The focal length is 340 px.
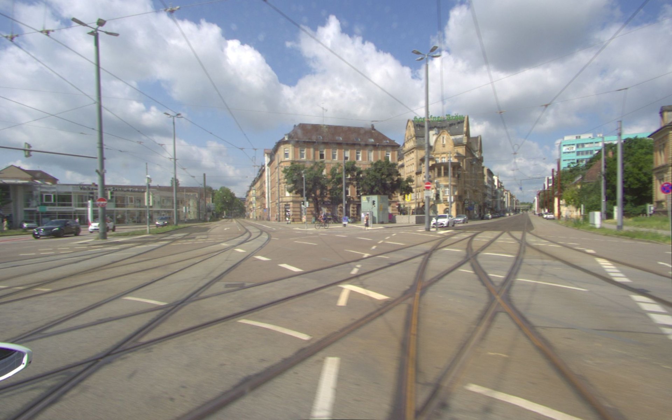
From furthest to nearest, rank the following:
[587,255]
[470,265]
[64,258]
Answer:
1. [64,258]
2. [587,255]
3. [470,265]

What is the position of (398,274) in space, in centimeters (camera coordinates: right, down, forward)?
(152, 135, 838)

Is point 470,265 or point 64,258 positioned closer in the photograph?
point 470,265

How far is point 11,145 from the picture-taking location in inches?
858

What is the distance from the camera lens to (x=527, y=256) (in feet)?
38.1

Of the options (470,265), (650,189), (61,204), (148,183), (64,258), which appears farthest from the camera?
(61,204)

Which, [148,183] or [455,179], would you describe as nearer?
[148,183]

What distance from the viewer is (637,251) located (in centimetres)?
1315

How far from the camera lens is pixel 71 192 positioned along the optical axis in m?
62.3

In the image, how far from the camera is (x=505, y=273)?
27.7 feet

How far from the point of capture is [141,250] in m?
15.5

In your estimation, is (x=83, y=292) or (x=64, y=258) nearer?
(x=83, y=292)

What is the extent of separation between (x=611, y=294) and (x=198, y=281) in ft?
27.0

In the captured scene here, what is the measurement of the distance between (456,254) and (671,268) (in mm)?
5556

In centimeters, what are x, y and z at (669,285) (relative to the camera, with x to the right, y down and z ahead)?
(665, 132, 686)

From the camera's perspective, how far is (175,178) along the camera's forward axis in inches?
1773

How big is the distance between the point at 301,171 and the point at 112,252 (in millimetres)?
44010

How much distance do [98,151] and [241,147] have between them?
990 cm

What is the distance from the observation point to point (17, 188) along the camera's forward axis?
5742 centimetres

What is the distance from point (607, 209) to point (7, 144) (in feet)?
236

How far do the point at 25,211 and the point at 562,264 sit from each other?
249 ft

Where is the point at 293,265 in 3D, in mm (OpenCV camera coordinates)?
(-1256, 1380, 10100)

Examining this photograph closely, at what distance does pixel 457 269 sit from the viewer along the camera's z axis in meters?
9.04
